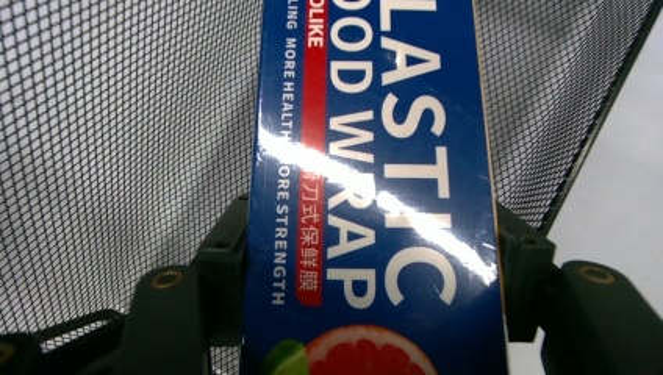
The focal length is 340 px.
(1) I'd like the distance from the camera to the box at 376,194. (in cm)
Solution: 6 centimeters
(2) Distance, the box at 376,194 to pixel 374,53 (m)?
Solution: 0.03 meters
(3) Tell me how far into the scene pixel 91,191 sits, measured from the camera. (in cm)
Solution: 22 centimeters
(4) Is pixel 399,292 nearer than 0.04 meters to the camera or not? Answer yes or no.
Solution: no
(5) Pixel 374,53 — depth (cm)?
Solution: 7 centimeters
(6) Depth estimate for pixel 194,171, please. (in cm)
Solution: 21 centimeters
